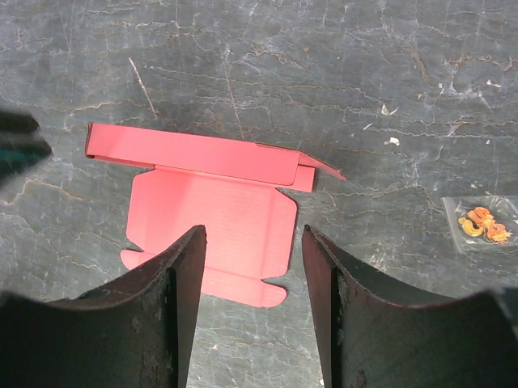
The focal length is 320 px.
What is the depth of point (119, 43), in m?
0.309
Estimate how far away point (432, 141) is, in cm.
23.5
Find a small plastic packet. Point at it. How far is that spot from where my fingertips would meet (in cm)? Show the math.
Where the fingertips would meet: at (252, 233), depth ≈ 14.9 cm
Small plastic packet: at (482, 222), depth ≈ 22.1 cm
Forward = object depth - fingertip depth = 22.1 - 14.9 = 7.2 cm
Right of the fingertips ≈ 16.1 cm
Down from the fingertips ≈ 0.2 cm
Total distance = √(forward² + right² + down²) = √(7.2² + 16.1² + 0.2²) = 17.6 cm
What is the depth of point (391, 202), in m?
0.244
